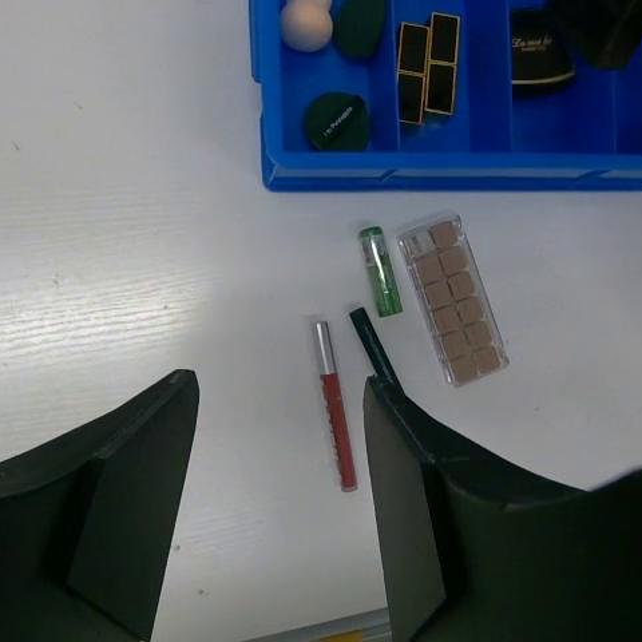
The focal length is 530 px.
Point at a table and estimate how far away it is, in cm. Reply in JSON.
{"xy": [72, 201], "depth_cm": 37.2}
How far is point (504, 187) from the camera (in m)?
0.421
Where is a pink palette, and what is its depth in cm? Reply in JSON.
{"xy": [455, 301], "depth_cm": 41.3}
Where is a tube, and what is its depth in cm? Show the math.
Position in the image: (379, 272)
Opposite edges: (369, 228), (391, 315)
Span in the image = √((391 - 369)² + (315 - 228)²) = 90 px
Physical span ≈ 6.8 cm
Distance = focal length · physical span / span in the image = 530 · 6.8 / 90 = 40.0 cm
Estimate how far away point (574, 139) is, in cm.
41.2
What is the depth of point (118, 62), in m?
0.375
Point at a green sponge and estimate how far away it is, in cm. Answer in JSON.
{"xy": [361, 24], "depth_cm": 37.2}
